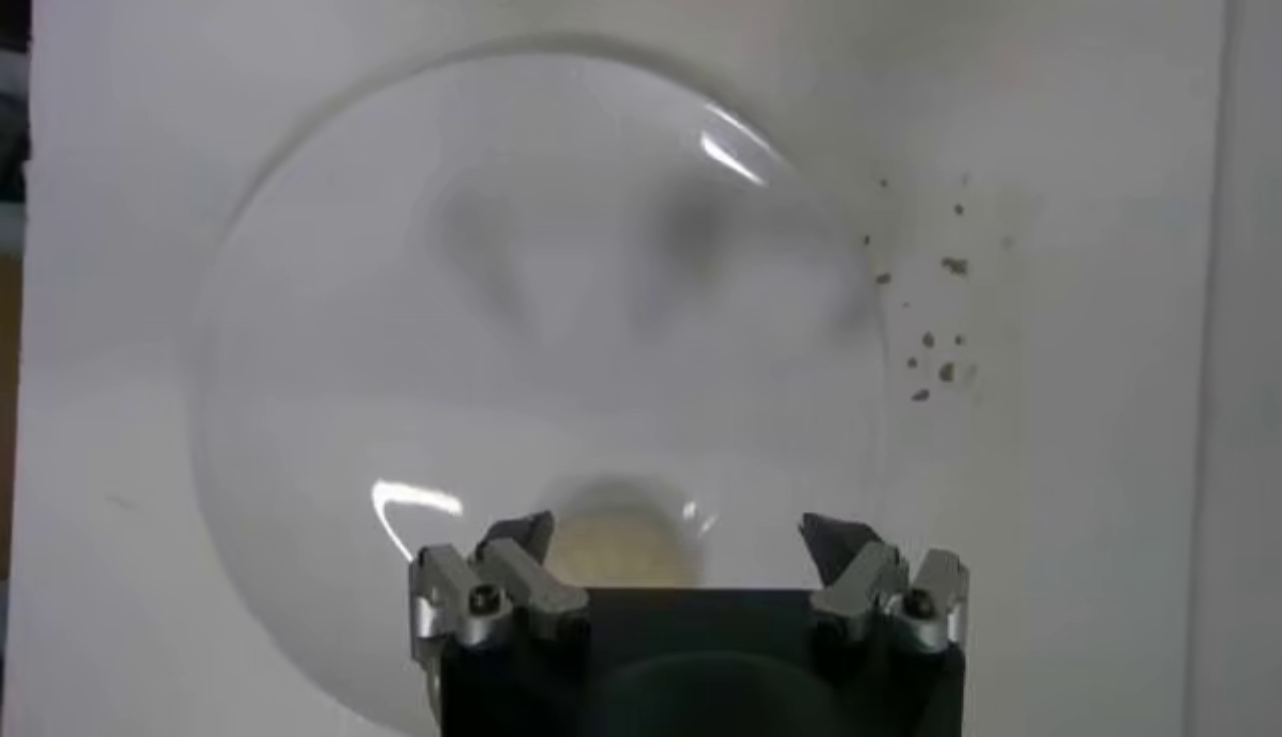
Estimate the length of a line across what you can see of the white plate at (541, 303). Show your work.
Real size ≈ 31.4 cm
Edges: (197, 487), (849, 240)
Size in pixels = √((849 - 197)² + (487 - 240)²) = 697 px
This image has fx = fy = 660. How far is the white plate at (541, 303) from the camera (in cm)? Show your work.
Depth = focal length × real size / size in pixels = 660 × 31.4 / 697 = 29.7 cm
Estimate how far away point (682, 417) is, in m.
0.322
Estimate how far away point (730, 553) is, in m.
0.328
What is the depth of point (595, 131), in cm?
30.0
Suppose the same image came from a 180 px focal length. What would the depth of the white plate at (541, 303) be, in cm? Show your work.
Depth = focal length × real size / size in pixels = 180 × 31.4 / 697 = 8.1 cm
